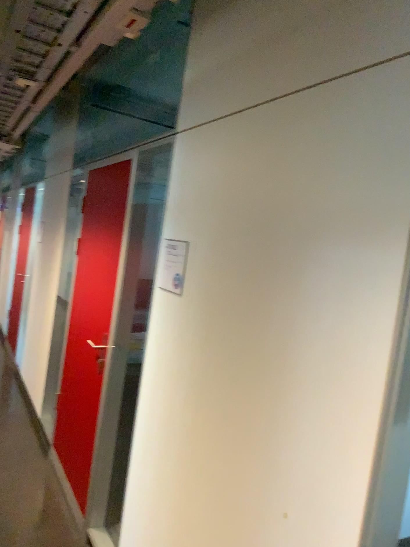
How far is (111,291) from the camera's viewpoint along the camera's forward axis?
2469 millimetres

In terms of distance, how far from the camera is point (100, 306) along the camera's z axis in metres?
2.60

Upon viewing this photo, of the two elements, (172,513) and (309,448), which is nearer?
(309,448)

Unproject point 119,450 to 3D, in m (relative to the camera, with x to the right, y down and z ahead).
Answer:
(-0.44, 0.92, 2.41)

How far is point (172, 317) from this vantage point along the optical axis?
1.80 metres

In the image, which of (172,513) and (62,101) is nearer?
(172,513)

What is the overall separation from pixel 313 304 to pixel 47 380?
290 centimetres

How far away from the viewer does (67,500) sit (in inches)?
110

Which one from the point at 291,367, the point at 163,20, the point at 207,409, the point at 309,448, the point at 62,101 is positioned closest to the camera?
the point at 309,448

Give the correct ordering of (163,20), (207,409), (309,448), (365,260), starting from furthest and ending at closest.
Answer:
(163,20) > (207,409) > (309,448) > (365,260)

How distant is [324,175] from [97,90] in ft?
10.6

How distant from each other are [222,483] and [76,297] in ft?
6.43

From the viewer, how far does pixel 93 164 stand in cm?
294

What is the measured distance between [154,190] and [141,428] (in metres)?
1.15

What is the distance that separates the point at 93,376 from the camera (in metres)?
2.60

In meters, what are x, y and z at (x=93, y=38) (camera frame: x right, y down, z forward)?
(-0.36, -0.76, 1.50)

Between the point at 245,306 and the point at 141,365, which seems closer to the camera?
the point at 245,306

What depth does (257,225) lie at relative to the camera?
1365mm

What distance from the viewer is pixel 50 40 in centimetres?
157

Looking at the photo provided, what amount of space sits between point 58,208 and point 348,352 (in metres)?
3.50

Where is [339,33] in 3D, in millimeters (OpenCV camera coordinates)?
(331, -588, 1132)

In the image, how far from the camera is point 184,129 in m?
1.87

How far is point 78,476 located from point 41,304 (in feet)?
6.07
